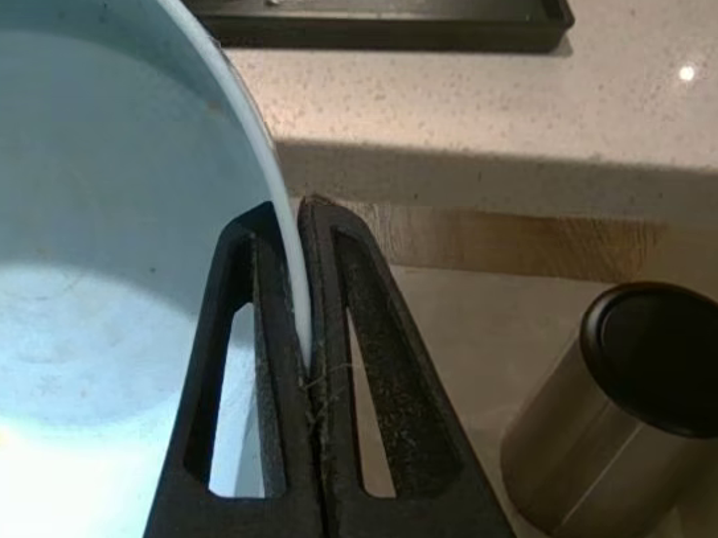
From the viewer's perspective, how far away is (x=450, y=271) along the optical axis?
1.471 meters

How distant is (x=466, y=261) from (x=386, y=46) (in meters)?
1.080

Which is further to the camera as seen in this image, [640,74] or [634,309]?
[634,309]

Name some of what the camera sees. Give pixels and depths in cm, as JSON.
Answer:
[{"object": "black-lidded steel bin", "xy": [632, 418], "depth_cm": 97.4}]

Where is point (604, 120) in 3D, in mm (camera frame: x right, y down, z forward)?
(113, -69, 421)

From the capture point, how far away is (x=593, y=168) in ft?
1.325

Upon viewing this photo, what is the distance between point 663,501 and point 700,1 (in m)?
0.762

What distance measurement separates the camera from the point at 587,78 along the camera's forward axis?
439 mm

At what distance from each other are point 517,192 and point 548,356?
1.013m

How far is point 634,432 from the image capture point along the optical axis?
0.989 metres

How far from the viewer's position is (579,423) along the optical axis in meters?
1.047

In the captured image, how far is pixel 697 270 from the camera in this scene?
1.247 meters

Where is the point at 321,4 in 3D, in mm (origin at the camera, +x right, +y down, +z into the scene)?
(-20, -137, 445)

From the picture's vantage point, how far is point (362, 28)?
0.420 m

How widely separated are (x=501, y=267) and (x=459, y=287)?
0.305 ft

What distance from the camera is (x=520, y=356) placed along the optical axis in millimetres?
1378

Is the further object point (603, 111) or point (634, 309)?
point (634, 309)
